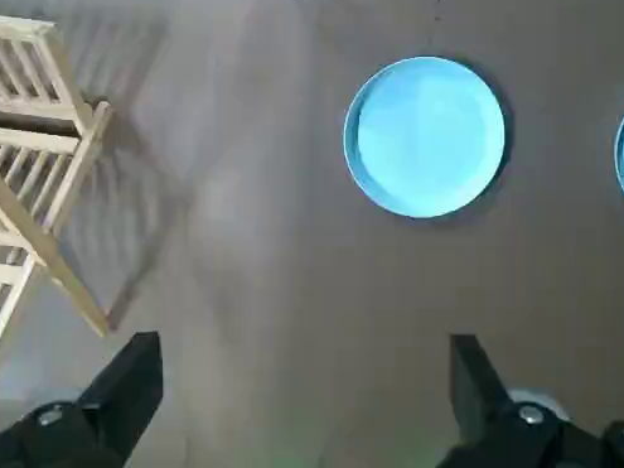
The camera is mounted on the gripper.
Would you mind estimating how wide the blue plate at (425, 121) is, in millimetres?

about 185 millimetres

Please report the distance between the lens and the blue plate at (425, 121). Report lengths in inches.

about 22.6 inches

